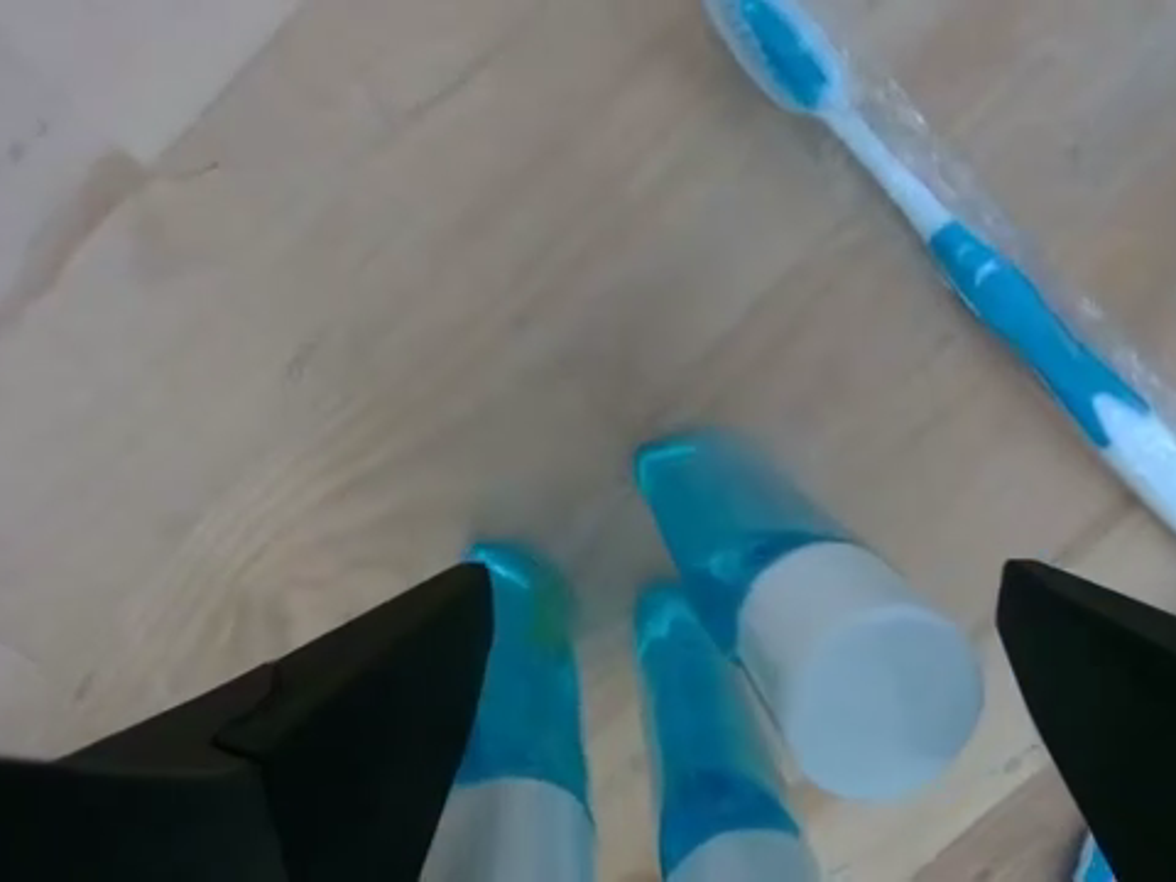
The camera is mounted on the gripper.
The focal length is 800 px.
How far into the scene is the white cap @ <861, 662>, counting from the camera, in centimetres?

Somewhere near 7.9 centimeters.

Looking at the white cap @ <861, 662>, how wide is it, in centimetres?

Roughly 2.0 centimeters.

Give the true size of the white cap @ <861, 662> along its longest axis. Measure in centimetres.

Looks like 2.8 centimeters.

